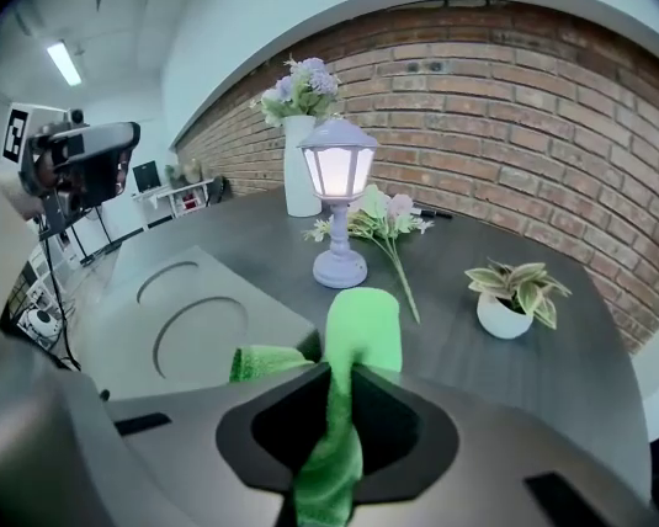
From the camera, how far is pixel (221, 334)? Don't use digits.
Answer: one hundred eighteen millimetres
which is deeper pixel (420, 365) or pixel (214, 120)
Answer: pixel (214, 120)
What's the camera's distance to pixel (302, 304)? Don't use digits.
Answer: two hundred nine millimetres
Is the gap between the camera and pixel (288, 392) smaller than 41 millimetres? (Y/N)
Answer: N
